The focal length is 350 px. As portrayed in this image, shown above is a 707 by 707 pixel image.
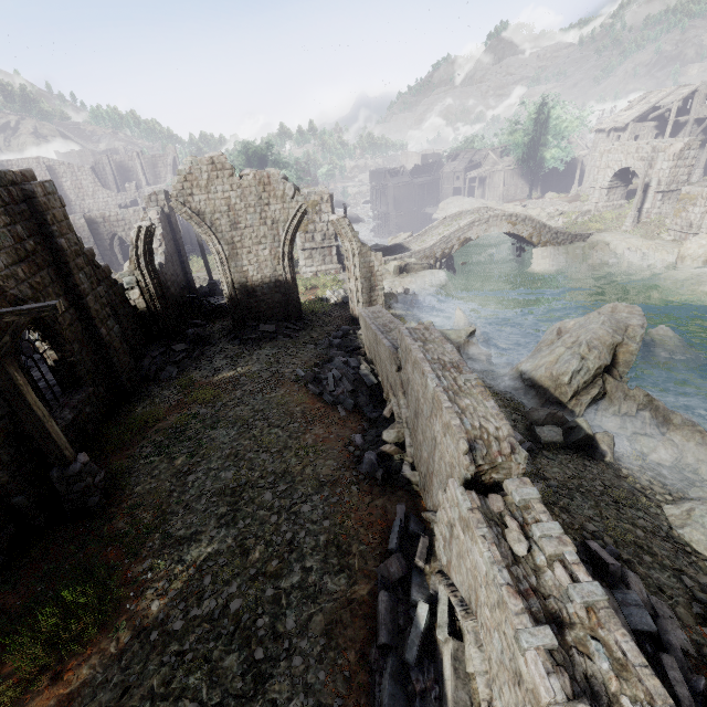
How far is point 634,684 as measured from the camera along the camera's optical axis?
8.82ft

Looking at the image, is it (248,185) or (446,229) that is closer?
(248,185)

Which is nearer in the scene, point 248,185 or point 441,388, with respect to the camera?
point 441,388

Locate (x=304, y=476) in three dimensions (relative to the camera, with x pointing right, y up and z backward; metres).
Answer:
(-1.14, -2.85, -8.19)

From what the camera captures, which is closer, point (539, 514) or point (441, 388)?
point (539, 514)

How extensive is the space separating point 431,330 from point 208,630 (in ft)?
22.5

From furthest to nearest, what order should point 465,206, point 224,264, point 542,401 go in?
point 465,206 > point 224,264 > point 542,401

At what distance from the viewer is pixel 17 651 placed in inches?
207

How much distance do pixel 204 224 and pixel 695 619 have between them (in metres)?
17.4

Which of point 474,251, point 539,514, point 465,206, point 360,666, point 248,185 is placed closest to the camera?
point 539,514

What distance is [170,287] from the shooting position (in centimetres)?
2067

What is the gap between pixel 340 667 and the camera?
4.85m

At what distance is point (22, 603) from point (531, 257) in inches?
1422

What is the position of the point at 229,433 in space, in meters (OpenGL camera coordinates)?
(-3.53, -2.28, -10.05)

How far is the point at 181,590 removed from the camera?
6.11m

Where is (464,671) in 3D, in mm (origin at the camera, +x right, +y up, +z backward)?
(1356, -3878, -4316)

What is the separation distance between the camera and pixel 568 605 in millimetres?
3188

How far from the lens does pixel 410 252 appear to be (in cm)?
3006

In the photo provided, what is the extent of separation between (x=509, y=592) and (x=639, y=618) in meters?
3.32

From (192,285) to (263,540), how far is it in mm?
22597

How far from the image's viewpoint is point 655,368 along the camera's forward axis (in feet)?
52.7

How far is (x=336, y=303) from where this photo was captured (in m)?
21.4

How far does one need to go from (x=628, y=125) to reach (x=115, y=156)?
68316 millimetres
